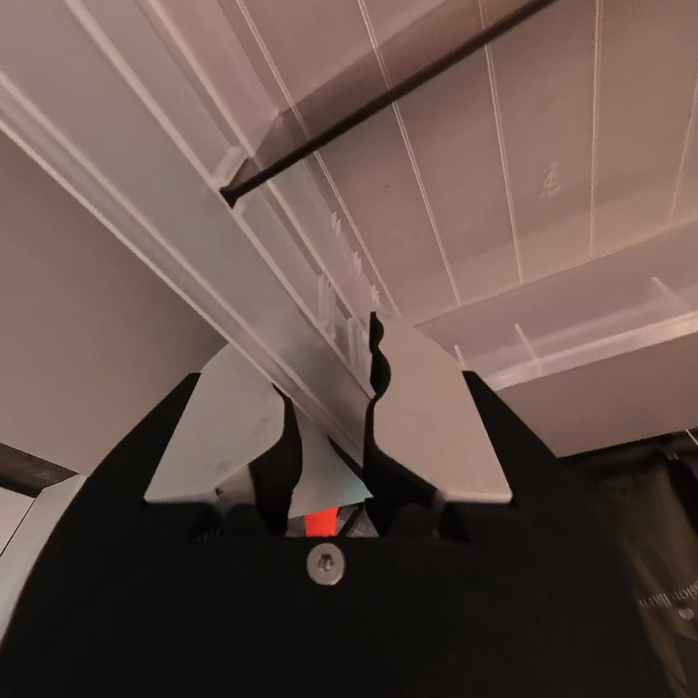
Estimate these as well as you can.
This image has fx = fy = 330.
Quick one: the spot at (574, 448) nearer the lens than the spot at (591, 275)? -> No.
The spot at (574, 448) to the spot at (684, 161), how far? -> 11 inches.
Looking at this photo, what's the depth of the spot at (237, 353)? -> 4 inches.
